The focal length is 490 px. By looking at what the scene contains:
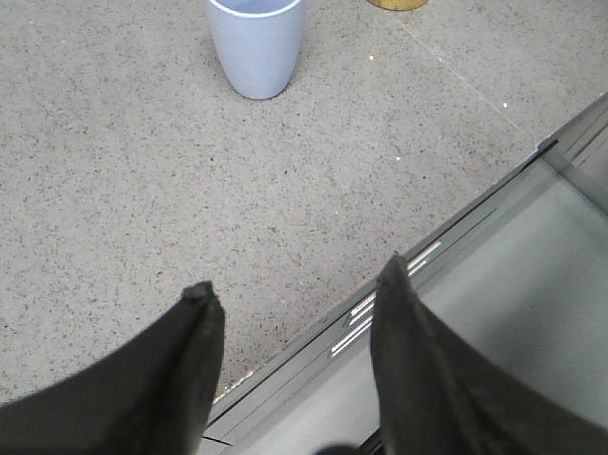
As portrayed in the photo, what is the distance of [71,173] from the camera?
0.39 meters

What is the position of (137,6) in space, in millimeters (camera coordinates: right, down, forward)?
(-161, -215, 474)

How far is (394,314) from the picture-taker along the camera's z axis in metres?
0.11

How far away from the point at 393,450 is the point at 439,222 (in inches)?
12.01

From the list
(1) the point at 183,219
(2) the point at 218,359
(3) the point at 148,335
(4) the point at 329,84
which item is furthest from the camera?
(4) the point at 329,84

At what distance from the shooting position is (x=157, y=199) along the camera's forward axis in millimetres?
387

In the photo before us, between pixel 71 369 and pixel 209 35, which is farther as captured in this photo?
pixel 209 35

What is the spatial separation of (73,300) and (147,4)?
0.971 feet

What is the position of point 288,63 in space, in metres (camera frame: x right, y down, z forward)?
(-0.013, -0.134, 0.397)

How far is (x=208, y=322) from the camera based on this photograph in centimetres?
10.4

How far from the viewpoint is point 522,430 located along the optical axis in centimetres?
6.5

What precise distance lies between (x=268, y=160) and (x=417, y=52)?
0.19m

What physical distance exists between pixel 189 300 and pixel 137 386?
0.03 metres

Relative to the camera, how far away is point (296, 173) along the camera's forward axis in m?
0.40

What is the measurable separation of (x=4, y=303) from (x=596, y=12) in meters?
0.60

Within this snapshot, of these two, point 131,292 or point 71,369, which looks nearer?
point 71,369

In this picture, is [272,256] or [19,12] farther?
[19,12]

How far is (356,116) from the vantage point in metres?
0.43

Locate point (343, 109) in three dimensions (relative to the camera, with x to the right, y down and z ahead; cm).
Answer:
(3.5, -10.5, 43.3)

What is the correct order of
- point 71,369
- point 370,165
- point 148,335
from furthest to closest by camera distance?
1. point 370,165
2. point 71,369
3. point 148,335

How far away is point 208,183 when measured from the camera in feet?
1.30

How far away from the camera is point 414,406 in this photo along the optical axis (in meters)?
0.09

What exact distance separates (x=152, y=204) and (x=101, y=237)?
0.141 ft
